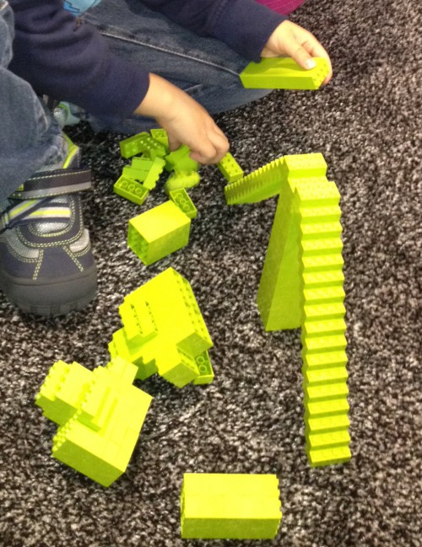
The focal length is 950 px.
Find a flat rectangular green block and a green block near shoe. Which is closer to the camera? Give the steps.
Flat rectangular green block: at (229, 506), depth ≈ 65.1 cm
Green block near shoe: at (159, 233), depth ≈ 76.7 cm
Compare the depths: 65.1 < 76.7
Answer: flat rectangular green block
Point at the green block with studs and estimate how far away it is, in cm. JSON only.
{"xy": [284, 74], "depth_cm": 78.5}
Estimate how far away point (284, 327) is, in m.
0.766
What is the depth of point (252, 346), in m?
0.758
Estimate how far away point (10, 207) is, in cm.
76.0
